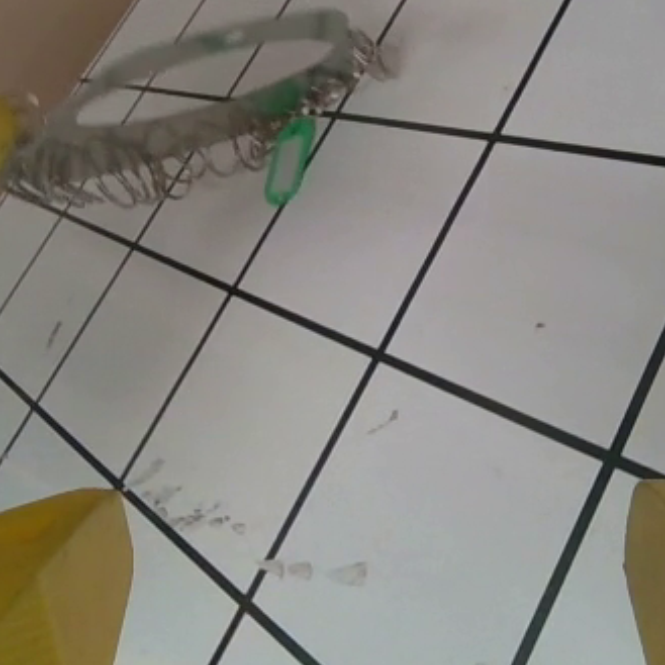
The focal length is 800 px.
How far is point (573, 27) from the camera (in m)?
0.332
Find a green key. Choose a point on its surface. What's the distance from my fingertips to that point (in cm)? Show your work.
Where the fingertips would meet: at (376, 527), depth ~ 9.3 cm
Green key: at (290, 164), depth ~ 39.4 cm
Forward = object depth - fingertip depth = 39.4 - 9.3 = 30.1 cm
Right of the fingertips ~ -3.6 cm
Down from the fingertips ~ -6.8 cm
Total distance = sqrt(forward**2 + right**2 + down**2) = sqrt(30.1**2 + (-3.6)**2 + (-6.8)**2) = 31.1 cm
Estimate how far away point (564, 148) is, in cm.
30.2
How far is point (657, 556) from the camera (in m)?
0.084
